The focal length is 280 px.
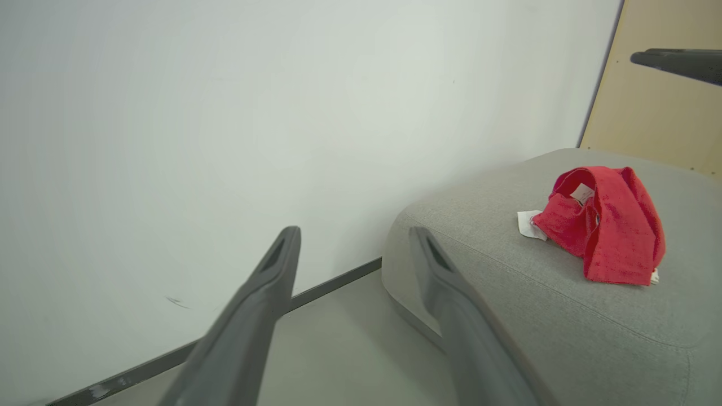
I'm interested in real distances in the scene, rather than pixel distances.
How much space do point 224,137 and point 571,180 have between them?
641 mm

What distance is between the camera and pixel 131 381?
607 mm

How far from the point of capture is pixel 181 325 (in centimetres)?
64.3

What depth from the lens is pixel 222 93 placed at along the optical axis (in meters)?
0.519

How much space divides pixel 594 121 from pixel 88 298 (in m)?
2.329

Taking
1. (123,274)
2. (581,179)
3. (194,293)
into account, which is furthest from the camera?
(194,293)

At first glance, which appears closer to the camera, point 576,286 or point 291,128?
point 576,286

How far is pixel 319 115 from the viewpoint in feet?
2.129

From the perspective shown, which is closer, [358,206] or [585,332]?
[585,332]

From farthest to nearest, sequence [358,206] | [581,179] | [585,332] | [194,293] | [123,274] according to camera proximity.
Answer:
1. [358,206]
2. [194,293]
3. [123,274]
4. [581,179]
5. [585,332]

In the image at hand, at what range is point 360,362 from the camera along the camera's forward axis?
68.4cm

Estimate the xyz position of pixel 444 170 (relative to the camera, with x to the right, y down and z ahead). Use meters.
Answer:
(0.303, -0.168, 1.004)

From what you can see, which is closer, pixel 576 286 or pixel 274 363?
pixel 576 286

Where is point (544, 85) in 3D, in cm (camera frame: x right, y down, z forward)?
(82.4, -59.1, 120.3)

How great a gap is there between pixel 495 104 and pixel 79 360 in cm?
141.5

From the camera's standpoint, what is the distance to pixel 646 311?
14.02 inches

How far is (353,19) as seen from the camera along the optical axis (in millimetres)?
605

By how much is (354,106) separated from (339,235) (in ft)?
1.214

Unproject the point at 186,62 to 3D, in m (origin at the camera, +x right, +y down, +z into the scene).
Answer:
(-0.308, -0.272, 0.469)

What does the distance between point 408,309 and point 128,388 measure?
0.686 m

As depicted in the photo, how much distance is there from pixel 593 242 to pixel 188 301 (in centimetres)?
80.7

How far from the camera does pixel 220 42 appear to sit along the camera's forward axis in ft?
1.596

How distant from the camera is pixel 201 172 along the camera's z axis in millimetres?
549
